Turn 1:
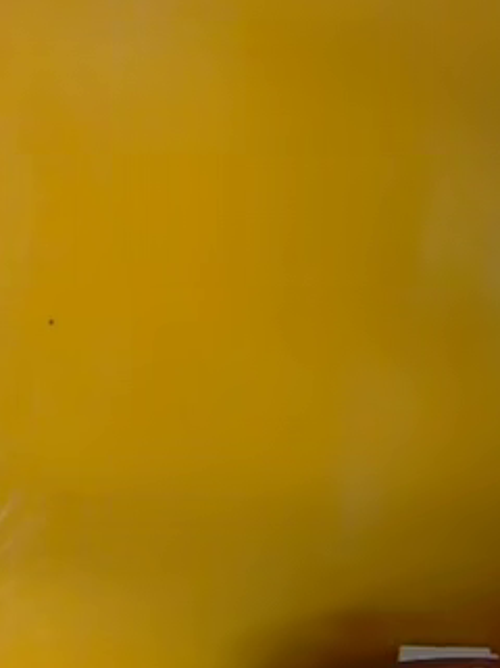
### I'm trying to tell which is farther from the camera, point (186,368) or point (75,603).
point (75,603)

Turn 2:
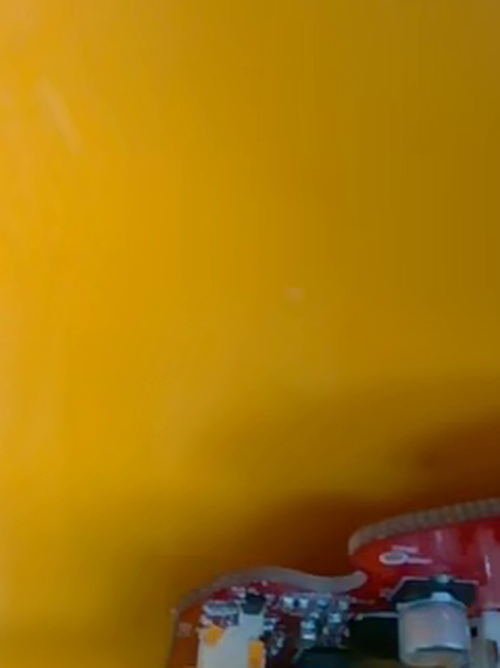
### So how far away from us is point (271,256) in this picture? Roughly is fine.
6 cm

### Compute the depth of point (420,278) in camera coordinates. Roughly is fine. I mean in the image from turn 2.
6 cm

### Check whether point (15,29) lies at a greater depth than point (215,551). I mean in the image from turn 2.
nope

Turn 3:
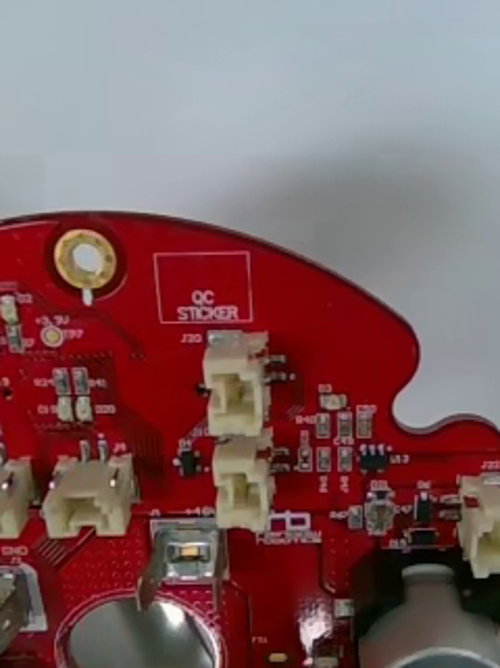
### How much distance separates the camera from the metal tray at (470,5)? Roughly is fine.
13 cm

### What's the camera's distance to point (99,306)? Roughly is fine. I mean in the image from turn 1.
12 cm

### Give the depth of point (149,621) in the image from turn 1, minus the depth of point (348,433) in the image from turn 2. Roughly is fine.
8 cm

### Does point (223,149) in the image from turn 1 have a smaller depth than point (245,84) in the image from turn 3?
yep

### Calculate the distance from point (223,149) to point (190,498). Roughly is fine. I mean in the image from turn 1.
6 cm

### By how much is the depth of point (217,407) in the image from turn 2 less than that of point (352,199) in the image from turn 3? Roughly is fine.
7 cm

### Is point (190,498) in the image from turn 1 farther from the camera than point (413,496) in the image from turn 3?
yep

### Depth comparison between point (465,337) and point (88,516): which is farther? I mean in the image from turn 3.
point (465,337)

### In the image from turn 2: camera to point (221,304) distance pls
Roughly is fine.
7 cm

